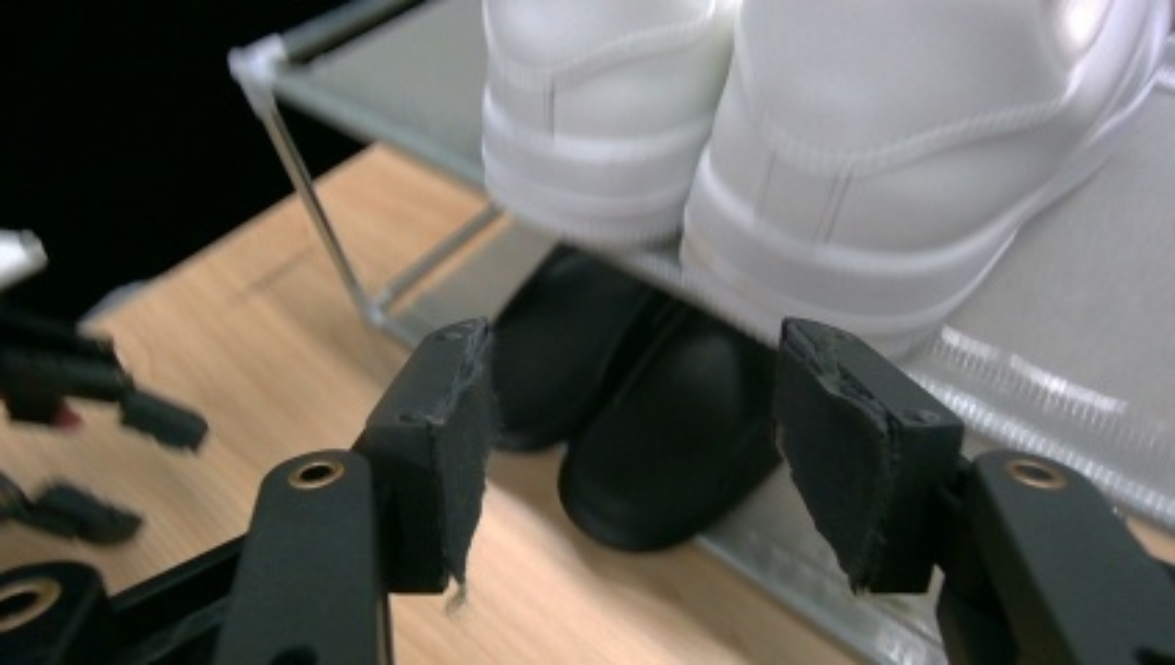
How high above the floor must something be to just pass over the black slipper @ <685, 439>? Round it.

4 cm

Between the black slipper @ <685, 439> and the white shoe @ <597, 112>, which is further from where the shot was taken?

The black slipper

